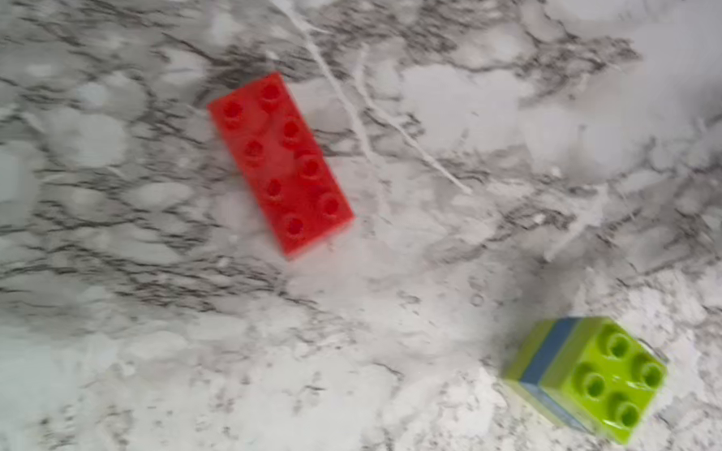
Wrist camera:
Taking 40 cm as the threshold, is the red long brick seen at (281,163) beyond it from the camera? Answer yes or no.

No.

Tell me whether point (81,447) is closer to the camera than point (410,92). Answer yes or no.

Yes.

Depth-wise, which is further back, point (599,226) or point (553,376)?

Point (599,226) is further away.

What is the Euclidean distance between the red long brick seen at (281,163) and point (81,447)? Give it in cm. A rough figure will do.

It comes to 13 cm.

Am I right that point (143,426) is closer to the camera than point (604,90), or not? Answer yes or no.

Yes.

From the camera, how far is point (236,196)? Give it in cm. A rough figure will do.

Around 23 cm.

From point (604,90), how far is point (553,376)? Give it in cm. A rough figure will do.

My estimate is 14 cm.

